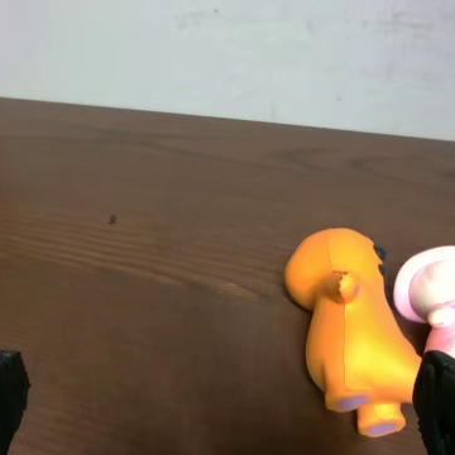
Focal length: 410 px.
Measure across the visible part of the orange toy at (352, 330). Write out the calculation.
Actual size ≈ 13.1 cm
Endpoints: (319, 233), (388, 433)
Apparent size = √((388 − 319)² + (433 − 233)²) = 212 px
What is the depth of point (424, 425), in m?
0.088
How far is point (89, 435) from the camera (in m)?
0.237
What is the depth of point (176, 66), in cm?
58.7
